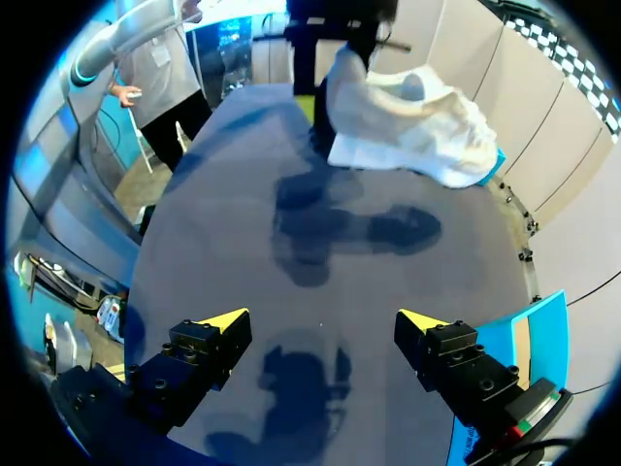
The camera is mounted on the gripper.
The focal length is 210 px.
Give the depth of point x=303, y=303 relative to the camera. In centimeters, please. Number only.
30.9
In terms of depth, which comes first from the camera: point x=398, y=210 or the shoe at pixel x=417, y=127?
shoe at pixel x=417, y=127
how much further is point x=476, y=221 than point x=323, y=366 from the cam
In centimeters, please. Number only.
16.9
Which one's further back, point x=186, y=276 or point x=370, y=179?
point x=370, y=179
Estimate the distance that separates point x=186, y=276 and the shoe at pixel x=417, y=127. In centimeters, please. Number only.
40.8
